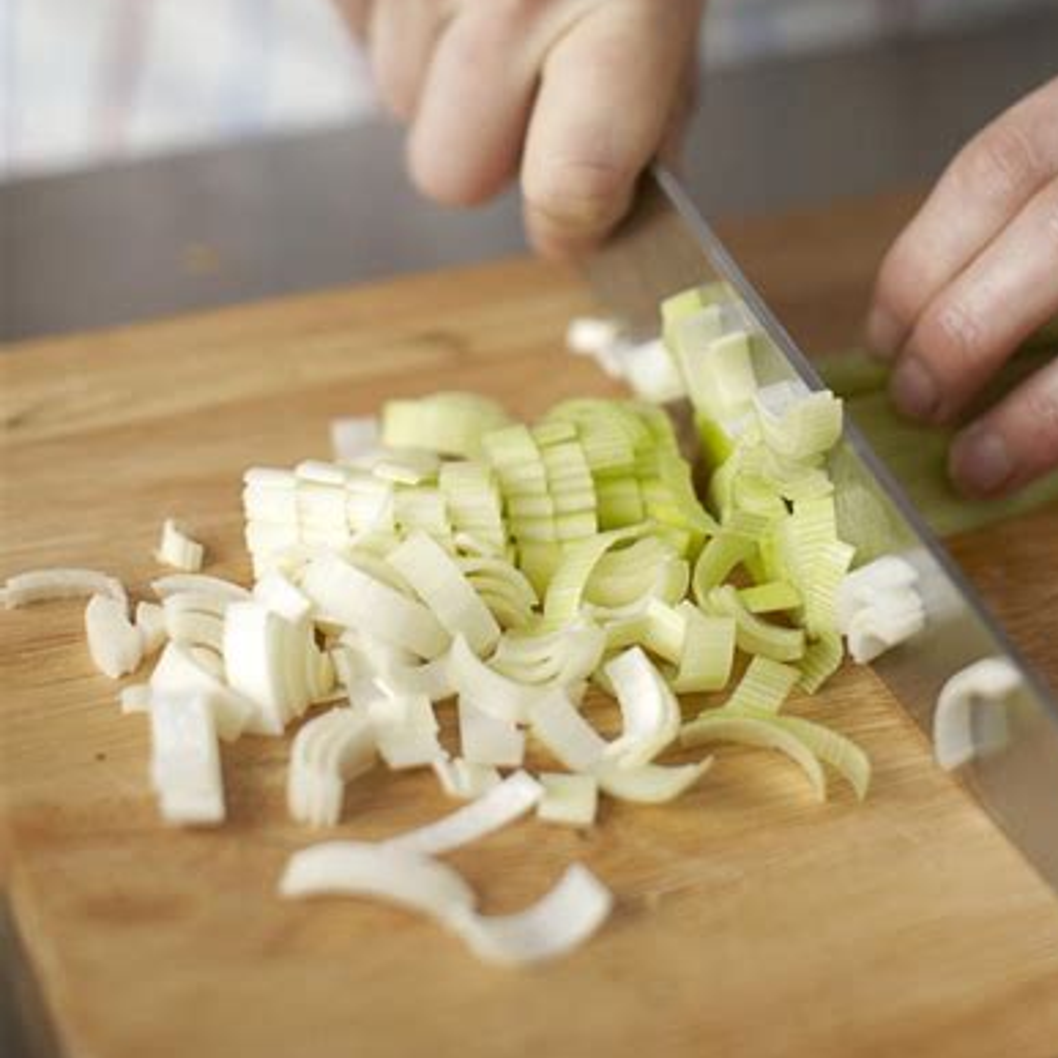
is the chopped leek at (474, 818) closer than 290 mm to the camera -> No.
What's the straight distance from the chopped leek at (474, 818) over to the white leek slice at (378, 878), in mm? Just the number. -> 21
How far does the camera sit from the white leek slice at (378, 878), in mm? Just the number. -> 503
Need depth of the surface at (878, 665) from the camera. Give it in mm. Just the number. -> 554
